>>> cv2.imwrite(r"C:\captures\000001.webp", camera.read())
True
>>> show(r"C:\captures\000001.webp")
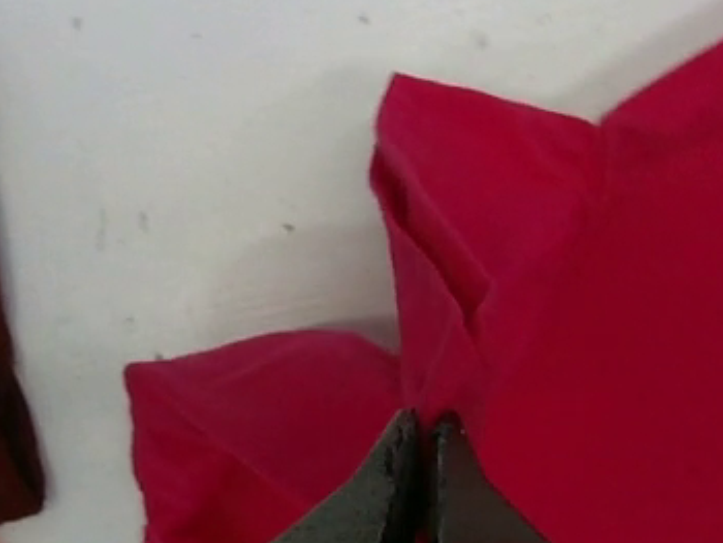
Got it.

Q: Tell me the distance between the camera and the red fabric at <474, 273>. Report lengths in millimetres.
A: 216
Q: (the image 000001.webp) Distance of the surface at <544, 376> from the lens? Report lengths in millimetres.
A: 272
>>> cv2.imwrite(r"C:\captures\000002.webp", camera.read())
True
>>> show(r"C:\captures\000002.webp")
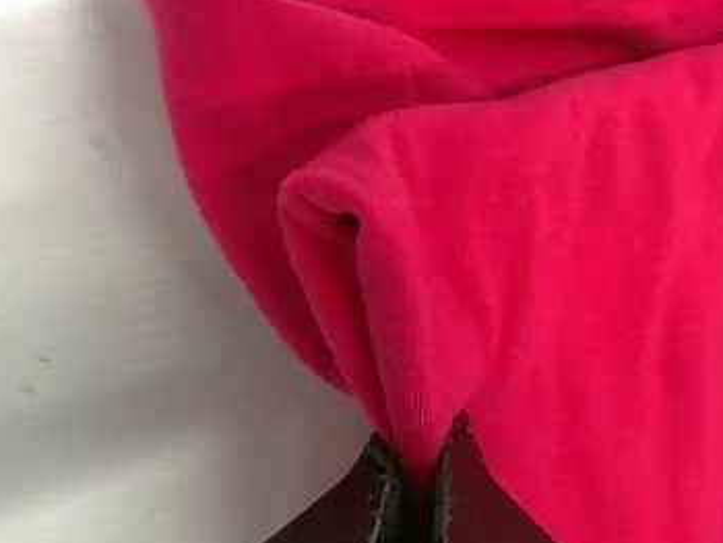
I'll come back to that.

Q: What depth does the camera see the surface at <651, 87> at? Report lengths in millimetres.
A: 183
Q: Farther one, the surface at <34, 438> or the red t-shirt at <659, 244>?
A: red t-shirt at <659, 244>
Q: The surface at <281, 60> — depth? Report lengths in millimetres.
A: 157
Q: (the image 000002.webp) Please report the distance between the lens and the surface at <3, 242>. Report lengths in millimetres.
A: 156
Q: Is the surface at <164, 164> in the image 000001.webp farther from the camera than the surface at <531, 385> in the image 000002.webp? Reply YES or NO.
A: YES
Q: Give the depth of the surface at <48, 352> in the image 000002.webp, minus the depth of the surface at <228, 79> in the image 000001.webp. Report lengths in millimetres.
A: -148
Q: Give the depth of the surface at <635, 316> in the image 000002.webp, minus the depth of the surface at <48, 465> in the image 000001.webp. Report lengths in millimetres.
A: -124
